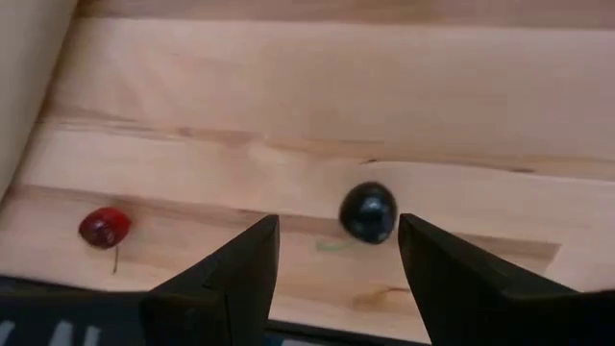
### How far do I shift left or right to line up with the black ball at (x=368, y=210), in inches?
Right: 0.5 inches

### Estimate how much forward motion is left before the fingertips draw even with the black ball at (x=368, y=210). Use inches.
0.8 inches

### how far to the little red berry at (x=106, y=225) from the fingertips
Use inches.
5.3 inches

